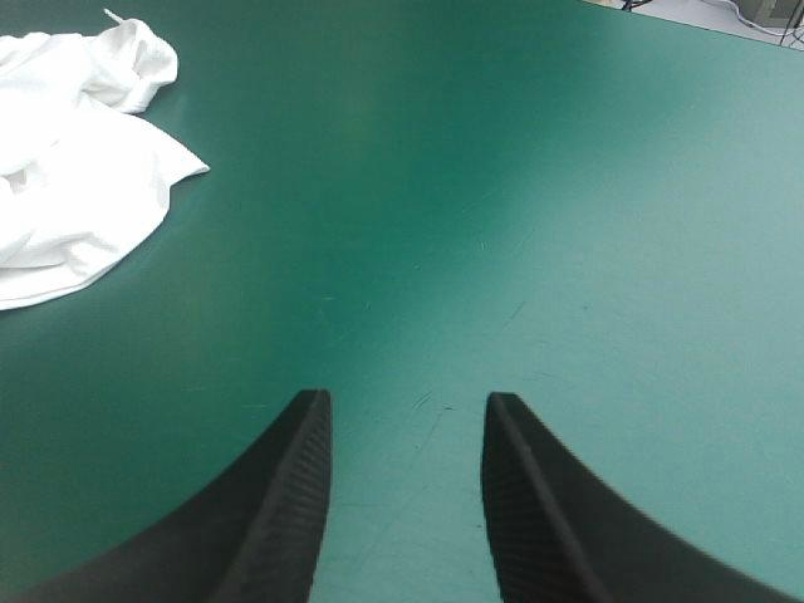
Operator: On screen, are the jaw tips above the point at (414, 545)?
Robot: Yes.
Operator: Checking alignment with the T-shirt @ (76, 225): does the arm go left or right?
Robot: Left.
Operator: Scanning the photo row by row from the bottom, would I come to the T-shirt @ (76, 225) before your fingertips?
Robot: No.
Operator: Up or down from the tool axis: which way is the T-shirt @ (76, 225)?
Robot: Down.
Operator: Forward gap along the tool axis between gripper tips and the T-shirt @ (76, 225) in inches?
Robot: 9.6 in.
